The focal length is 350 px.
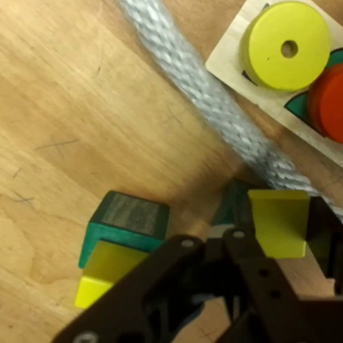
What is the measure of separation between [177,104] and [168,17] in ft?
0.139

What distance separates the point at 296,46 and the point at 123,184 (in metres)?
0.116

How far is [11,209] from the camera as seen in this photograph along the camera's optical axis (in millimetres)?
214

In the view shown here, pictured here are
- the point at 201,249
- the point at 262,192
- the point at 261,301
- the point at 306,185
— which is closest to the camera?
the point at 261,301

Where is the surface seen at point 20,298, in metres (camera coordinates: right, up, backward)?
(-0.094, -0.080, -0.234)

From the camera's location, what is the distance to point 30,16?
0.178 m

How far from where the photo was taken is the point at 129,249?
16.6cm

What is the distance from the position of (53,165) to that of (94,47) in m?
0.068

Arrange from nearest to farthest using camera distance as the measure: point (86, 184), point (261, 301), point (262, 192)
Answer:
point (261, 301) → point (262, 192) → point (86, 184)

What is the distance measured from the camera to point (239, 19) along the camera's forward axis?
0.528 feet

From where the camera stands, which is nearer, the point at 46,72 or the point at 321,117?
the point at 321,117

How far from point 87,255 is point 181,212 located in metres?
0.058

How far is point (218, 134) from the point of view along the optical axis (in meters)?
0.189

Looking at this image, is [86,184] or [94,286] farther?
[86,184]

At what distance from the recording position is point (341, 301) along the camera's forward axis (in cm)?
9.0

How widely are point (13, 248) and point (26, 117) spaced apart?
0.267 feet

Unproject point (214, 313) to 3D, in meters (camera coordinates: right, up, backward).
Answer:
(0.029, -0.094, -0.229)

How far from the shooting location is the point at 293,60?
5.70 inches

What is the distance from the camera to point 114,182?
203 millimetres

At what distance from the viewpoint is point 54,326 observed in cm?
24.0

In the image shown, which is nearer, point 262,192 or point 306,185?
point 262,192

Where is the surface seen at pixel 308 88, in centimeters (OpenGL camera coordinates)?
(6.7, 4.1, -16.6)

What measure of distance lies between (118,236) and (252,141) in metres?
0.081
